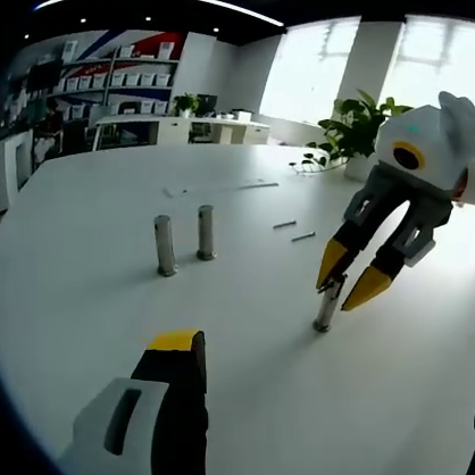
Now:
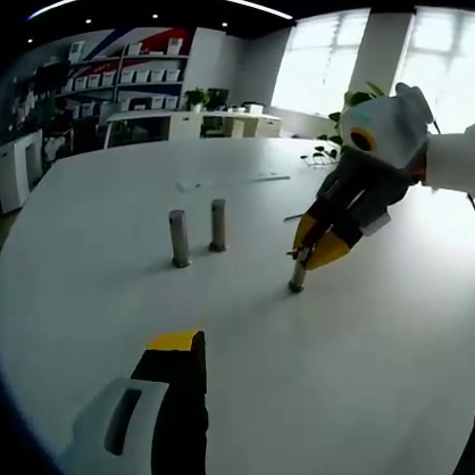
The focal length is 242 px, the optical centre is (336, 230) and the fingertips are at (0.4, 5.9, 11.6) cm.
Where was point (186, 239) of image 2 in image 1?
[171, 246]
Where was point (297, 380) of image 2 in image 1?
[295, 394]
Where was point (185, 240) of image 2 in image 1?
[171, 247]
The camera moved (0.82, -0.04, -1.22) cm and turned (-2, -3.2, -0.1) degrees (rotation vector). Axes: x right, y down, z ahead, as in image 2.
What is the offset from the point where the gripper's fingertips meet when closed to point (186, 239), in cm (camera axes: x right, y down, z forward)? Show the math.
Match in image 1: (171, 246)
Lens distortion: too large to triangulate
Depth by eye ≈ 23.8 cm
Right of the camera ≈ -17.2 cm
Down from the camera ≈ 1.0 cm
From the fingertips = (right, down, depth) − fingertips = (-17.2, 1.0, 23.8) − (0.4, 5.9, 11.6) = (-17.6, -4.9, 12.2) cm
Between the fingers? no
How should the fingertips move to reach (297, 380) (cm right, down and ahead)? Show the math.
Match in image 1: (295, 394)
Lens distortion: too large to triangulate
Depth by eye ≈ 16.9 cm
Right of the camera ≈ -3.2 cm
Down from the camera ≈ 12.2 cm
From the fingertips = (right, down, depth) − fingertips = (-3.2, 12.2, 16.9) − (0.4, 5.9, 11.6) = (-3.6, 6.3, 5.3) cm
Between the fingers? no
